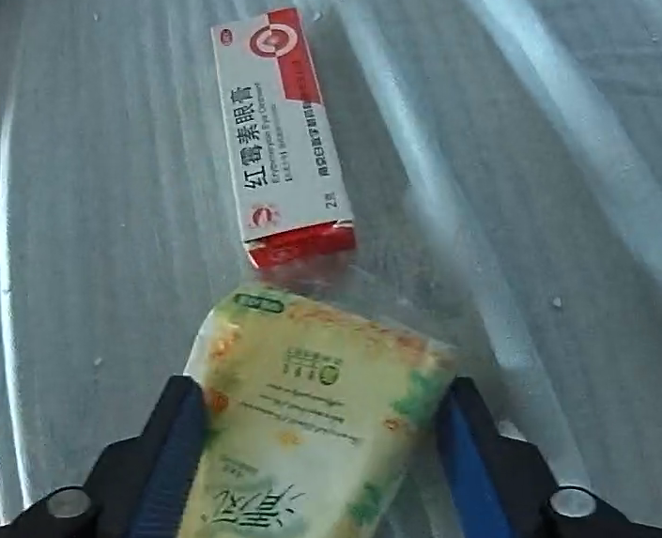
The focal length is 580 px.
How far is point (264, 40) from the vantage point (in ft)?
0.490

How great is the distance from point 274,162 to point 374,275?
3.6 cm

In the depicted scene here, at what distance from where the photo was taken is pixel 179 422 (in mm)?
100

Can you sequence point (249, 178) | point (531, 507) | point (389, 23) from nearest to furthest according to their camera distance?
1. point (531, 507)
2. point (249, 178)
3. point (389, 23)

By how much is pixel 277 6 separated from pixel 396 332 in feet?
0.388

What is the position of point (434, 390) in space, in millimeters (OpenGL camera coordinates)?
(20, -24, -110)

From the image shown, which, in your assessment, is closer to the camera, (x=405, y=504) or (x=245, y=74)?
(x=405, y=504)

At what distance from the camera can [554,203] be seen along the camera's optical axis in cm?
13.5

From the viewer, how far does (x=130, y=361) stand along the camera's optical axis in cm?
13.6

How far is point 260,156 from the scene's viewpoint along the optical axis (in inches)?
5.34

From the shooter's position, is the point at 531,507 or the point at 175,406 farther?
the point at 175,406

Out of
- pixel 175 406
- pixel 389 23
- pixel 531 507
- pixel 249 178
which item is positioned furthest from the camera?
pixel 389 23

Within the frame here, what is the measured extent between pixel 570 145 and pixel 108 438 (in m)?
0.139

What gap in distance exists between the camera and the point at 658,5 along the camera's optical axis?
0.537 feet

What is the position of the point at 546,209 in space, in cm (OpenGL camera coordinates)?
(5.3, 1.4, -13.5)

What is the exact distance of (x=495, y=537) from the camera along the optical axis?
78 mm

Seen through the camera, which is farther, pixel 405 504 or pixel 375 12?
pixel 375 12

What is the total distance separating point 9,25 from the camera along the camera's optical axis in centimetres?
18.8

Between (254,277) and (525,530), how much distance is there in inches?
3.52

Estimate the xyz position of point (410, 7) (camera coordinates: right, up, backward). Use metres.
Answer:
(0.024, 0.079, -0.162)

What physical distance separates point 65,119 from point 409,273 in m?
0.117

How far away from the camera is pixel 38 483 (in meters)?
0.126
